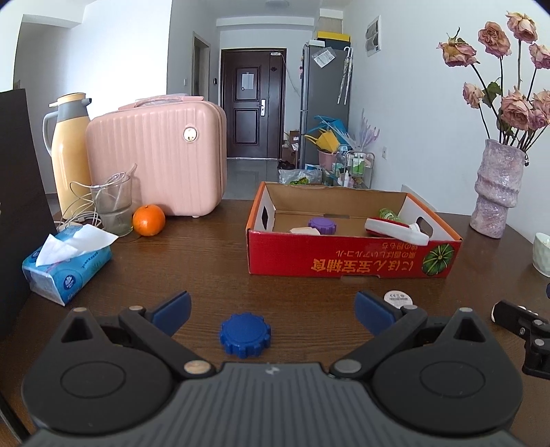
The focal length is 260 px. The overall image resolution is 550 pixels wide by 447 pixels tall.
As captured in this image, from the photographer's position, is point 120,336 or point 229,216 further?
point 229,216

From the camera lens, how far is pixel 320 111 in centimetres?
274.8

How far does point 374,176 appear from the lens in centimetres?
195.9

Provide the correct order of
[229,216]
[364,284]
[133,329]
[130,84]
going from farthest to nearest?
[130,84] → [229,216] → [364,284] → [133,329]

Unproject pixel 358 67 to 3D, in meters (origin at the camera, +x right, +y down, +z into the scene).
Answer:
(0.898, -1.712, 2.230)

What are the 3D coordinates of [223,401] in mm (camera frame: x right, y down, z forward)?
(-11, 38, 47)

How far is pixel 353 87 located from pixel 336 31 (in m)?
1.190

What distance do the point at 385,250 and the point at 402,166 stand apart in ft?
4.576

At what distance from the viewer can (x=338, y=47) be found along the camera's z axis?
2.408m

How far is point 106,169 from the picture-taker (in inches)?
17.62

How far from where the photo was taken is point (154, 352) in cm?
6.4

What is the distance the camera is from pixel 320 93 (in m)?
2.648

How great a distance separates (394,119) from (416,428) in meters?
1.887

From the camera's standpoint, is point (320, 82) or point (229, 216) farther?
point (320, 82)

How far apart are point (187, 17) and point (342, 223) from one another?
3.333 m

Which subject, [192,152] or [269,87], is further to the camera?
[269,87]

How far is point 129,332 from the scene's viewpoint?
0.249 feet

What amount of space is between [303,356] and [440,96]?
1331mm

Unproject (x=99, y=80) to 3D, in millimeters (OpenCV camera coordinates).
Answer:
(-2002, -1708, 2086)

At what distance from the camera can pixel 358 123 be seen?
2383 millimetres

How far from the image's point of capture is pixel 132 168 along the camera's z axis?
44.7cm

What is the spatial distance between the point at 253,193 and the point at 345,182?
128.9cm

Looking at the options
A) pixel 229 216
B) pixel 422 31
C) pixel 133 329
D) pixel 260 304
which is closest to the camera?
pixel 133 329
